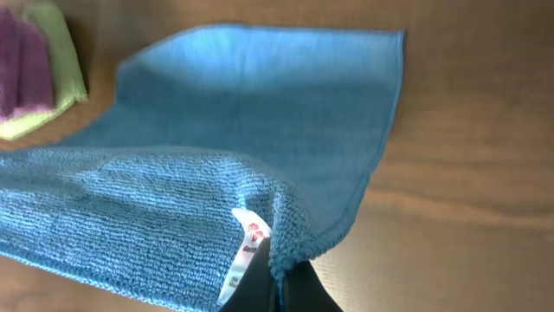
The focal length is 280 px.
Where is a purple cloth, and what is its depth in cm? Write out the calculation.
Location: (35, 96)
Endpoints: (34, 110), (40, 33)
Size in the image = √((40 - 34)² + (110 - 33)²) = 77 px
Actual size ≈ 9.2 cm
Depth = focal length × actual size / size in the image = 280 × 9.2 / 77 = 33.5 cm
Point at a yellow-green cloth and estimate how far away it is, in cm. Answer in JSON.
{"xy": [43, 14], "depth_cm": 34.6}
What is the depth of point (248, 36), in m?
0.281
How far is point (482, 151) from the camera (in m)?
0.217
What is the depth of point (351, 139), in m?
0.243
